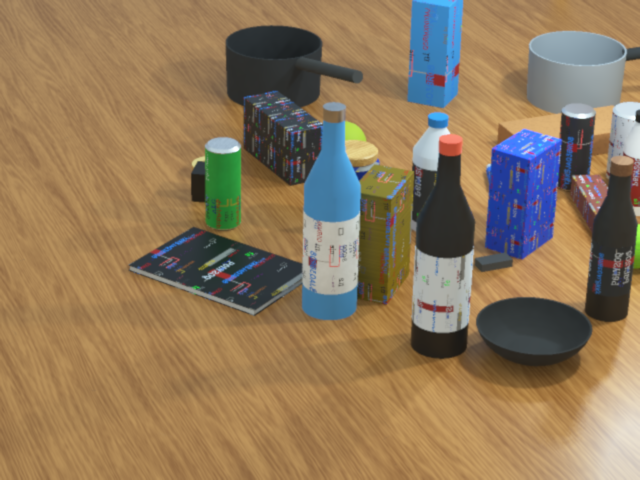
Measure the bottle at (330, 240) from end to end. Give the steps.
Real size ~ 30.6 cm
Endpoints: (328, 319), (335, 102)
Apparent size = sqrt((335 - 328)**2 + (319 - 102)**2) = 217 px
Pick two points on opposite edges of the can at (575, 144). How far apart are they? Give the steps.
Real size ~ 11.3 cm
Endpoints: (573, 175), (579, 103)
Apparent size = sqrt((579 - 573)**2 + (175 - 103)**2) = 72 px
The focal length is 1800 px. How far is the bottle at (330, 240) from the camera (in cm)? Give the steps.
Depth = focal length * real size / apparent size = 1800 * 30.6 / 217 = 253.8 cm
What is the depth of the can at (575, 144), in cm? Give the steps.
Depth = focal length * real size / apparent size = 1800 * 11.3 / 72 = 282.5 cm
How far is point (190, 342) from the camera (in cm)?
240.8
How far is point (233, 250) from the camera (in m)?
2.63
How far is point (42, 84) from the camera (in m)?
3.20
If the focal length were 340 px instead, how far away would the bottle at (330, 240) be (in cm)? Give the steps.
Depth = focal length * real size / apparent size = 340 * 30.6 / 217 = 47.9 cm
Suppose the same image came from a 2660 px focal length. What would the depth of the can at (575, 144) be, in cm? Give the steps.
Depth = focal length * real size / apparent size = 2660 * 11.3 / 72 = 417.5 cm
